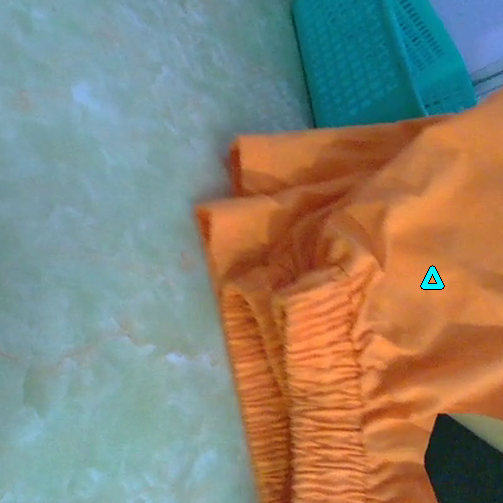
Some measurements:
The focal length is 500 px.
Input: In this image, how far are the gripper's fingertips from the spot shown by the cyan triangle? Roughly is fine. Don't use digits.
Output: Two hundred thirty-six millimetres.
